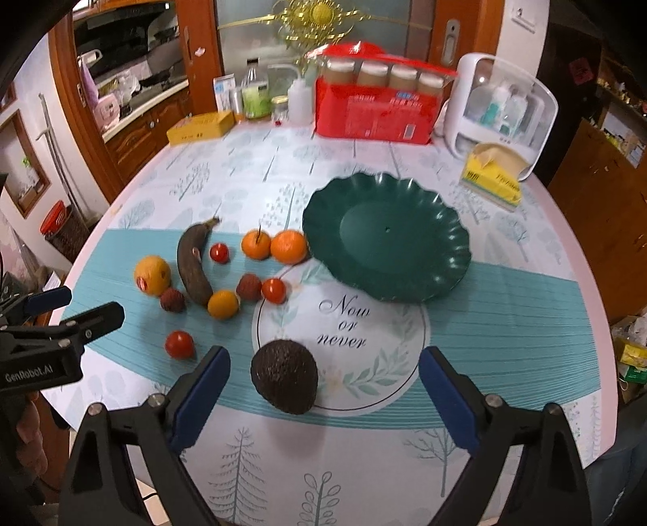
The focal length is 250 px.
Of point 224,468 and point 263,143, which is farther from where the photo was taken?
point 263,143

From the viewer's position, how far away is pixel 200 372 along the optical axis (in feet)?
0.284

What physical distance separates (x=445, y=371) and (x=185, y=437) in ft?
0.335

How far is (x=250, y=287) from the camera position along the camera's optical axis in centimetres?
26.8

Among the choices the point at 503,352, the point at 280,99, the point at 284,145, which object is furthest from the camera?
the point at 280,99

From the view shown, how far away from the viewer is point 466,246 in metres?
0.307

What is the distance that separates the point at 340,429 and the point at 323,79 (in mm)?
577

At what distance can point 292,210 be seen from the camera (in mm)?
373

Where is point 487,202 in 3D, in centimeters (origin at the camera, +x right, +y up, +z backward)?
(33.4, 15.7, -41.2)

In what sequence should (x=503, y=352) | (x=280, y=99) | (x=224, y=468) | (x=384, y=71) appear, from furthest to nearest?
(x=280, y=99), (x=384, y=71), (x=503, y=352), (x=224, y=468)

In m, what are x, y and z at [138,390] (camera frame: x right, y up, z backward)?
(-0.228, -0.137, -0.215)

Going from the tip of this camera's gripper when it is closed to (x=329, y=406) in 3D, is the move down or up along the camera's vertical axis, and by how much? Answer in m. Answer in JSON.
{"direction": "down", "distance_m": 0.093}

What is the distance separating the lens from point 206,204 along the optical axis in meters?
0.384

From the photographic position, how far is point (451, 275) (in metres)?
0.282

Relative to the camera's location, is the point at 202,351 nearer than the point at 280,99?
Yes

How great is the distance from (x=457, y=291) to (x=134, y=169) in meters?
1.674

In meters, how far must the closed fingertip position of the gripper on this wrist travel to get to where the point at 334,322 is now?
0.147

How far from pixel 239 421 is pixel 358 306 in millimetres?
186

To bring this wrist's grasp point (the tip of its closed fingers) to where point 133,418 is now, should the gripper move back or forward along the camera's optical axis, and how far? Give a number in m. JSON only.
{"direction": "back", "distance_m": 0.075}

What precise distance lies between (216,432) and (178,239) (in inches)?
11.33

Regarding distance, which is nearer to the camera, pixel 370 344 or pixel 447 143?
pixel 370 344

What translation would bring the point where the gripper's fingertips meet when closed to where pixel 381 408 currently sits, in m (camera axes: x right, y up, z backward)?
(0.057, -0.097, -0.094)

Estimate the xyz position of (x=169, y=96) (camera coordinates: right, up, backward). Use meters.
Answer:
(-1.094, 1.286, -1.123)

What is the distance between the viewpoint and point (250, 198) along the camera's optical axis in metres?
0.390

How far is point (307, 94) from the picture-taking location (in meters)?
0.495

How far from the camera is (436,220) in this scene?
0.350m

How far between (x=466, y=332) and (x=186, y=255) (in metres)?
0.370
